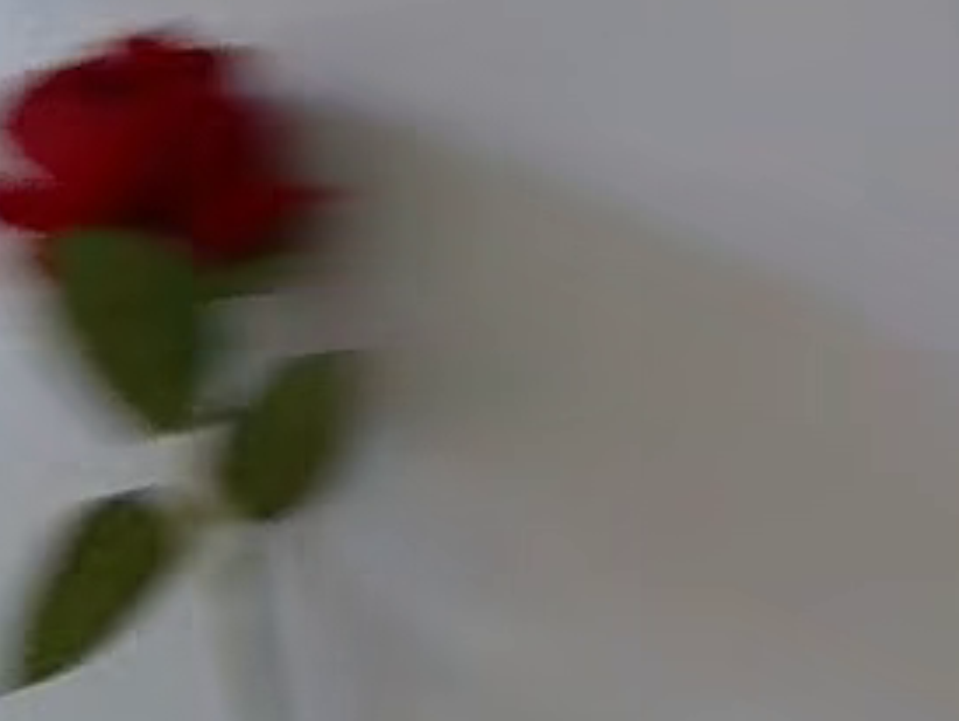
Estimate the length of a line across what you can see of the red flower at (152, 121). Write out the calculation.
Real size ≈ 4.9 cm
Edges: (138, 229), (165, 35)
Size in pixels = sqrt((165 - 138)^2 + (229 - 35)^2) = 196 px
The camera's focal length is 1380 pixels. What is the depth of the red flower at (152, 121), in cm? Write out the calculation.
Distance from the camera = focal length * real size / size in pixels = 1380 * 4.9 / 196 = 34.5 cm
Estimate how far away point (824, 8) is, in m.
0.324
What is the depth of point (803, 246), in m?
0.320
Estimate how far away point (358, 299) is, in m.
0.371
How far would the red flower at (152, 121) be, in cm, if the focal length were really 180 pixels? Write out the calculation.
Distance from the camera = focal length * real size / size in pixels = 180 * 4.9 / 196 = 4.5 cm
